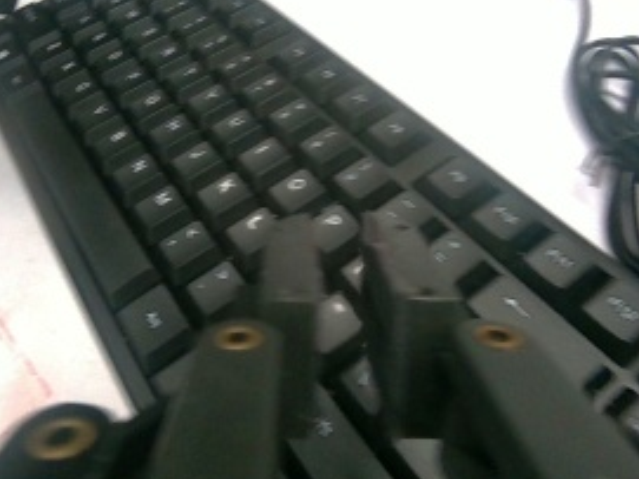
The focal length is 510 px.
distance point 321,241 and the black keyboard located at 182,123
Answer in mm. Format: JSON
=> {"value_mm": 75}
Hey, which is nearer the camera, the black keyboard located at 182,123 or point 602,364? Format: JSON
=> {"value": "point 602,364"}
Point 74,265 or point 81,109: which one is farther away from the camera? Format: JSON
=> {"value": "point 81,109"}
How far back from the lens is point 321,241? Answer in mm. Format: JSON
=> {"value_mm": 149}
